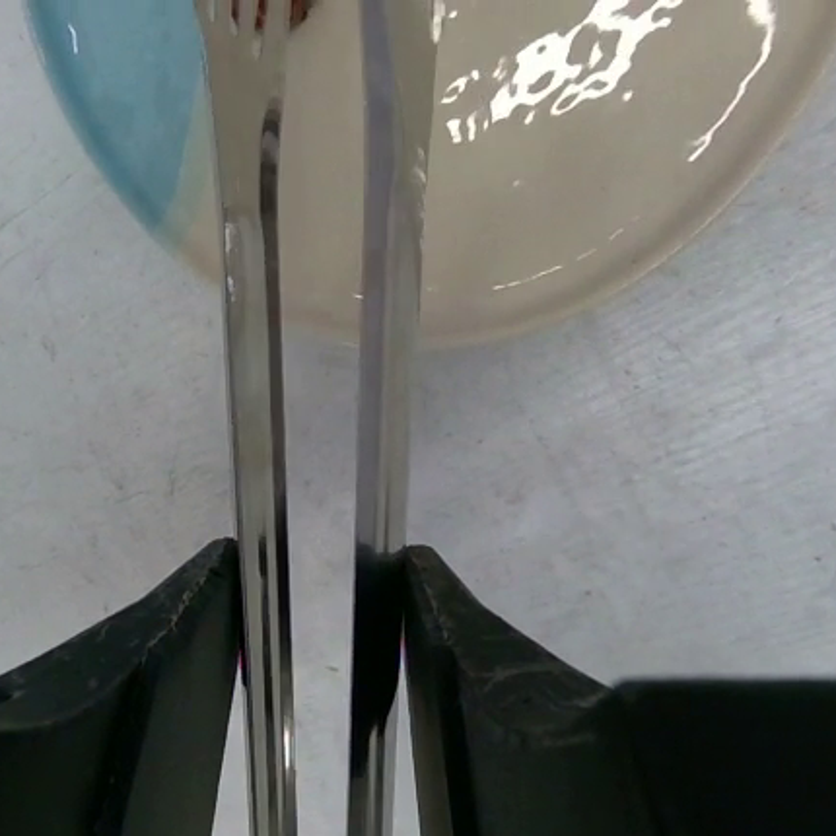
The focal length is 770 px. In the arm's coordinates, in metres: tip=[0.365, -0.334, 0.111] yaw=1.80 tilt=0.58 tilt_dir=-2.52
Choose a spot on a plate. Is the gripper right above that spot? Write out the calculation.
Plate: pixel (599, 125)
Where the gripper would land: (410, 425)
Offset right in the picture ≈ 0.047 m
Offset up in the picture ≈ 0.083 m
Picture right, in the arm's axes = (cos(yaw), sin(yaw)) = (cos(1.80), sin(1.80)) = (-0.227, 0.974)
Picture up, in the arm's axes = (-sin(yaw), cos(yaw)) = (-0.974, -0.227)
Move = offset right × picture right + offset up × picture up = 0.047 × (-0.227, 0.974) + 0.083 × (-0.974, -0.227) = (-0.092, 0.027) m
Target = tip + move = (0.365, -0.334) + (-0.092, 0.027) = (0.273, -0.307) m
Distance to move = √((-0.092)² + 0.027²) = 0.096 m
Lined up (within 0.02 m)? 0.096 ≥ 0.02, so no
